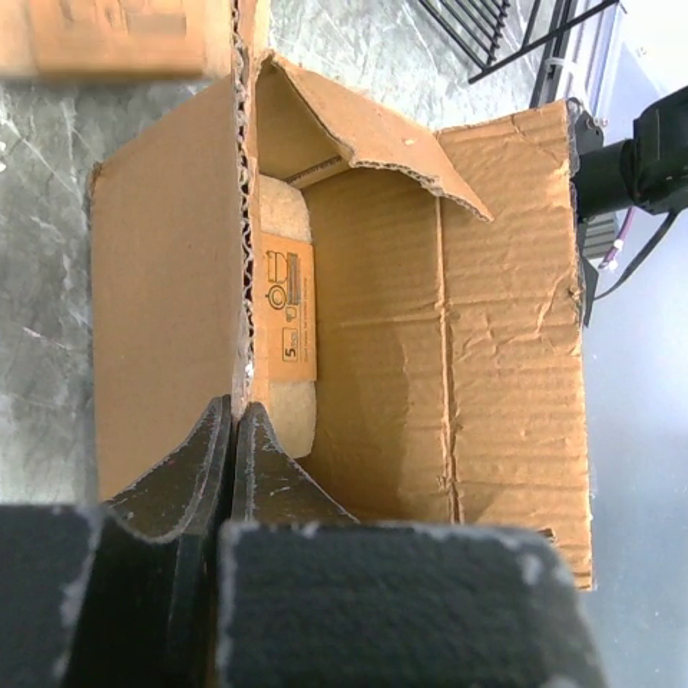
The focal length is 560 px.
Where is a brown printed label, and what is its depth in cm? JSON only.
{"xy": [285, 307], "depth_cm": 29.4}
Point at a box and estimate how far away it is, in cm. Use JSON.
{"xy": [452, 380], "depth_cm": 25.8}
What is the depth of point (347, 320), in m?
0.296
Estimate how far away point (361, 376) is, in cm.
29.2
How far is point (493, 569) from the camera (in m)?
0.032
